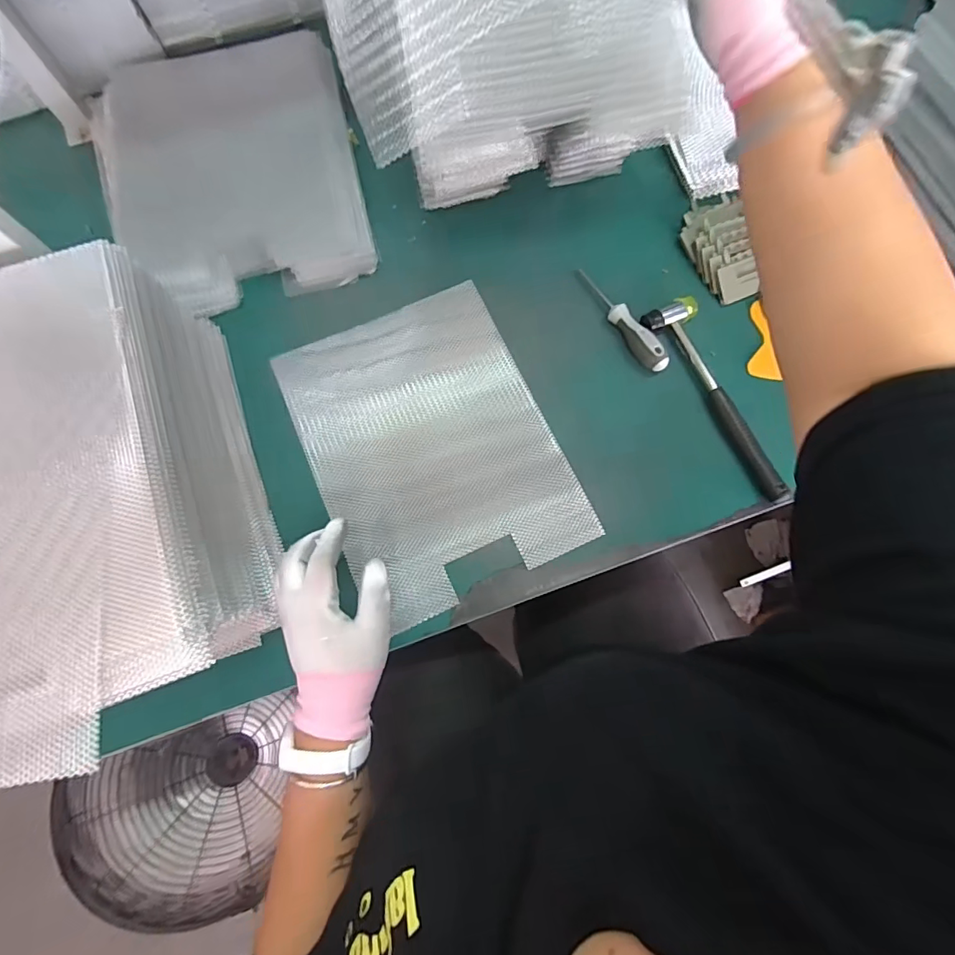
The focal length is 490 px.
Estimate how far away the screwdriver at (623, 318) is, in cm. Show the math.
Opposite edges: (580, 269), (660, 372)
True span across the line of sight ~ 14.7 cm
Span in pixels = sqrt((660 - 580)**2 + (372 - 269)**2) = 130 px
Distance = focal length * true span / span in pixels = 490 * 14.7 / 130 = 55.4 cm
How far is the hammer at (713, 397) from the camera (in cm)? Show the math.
Opposite edges: (660, 307), (788, 492)
True span across the line of sight ~ 24.3 cm
Span in pixels = sqrt((788 - 660)**2 + (492 - 307)**2) = 225 px
Distance = focal length * true span / span in pixels = 490 * 24.3 / 225 = 52.9 cm
